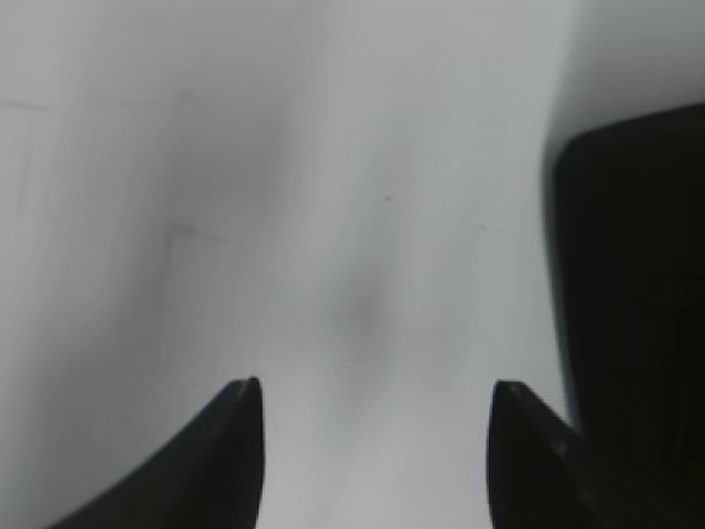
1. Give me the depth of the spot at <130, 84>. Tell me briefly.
Looks like 23.3cm.
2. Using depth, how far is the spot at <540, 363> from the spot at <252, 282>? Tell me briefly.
It comes to 11.7cm.
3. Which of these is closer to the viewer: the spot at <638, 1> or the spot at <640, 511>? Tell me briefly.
It looks like the spot at <640, 511> is nearer.
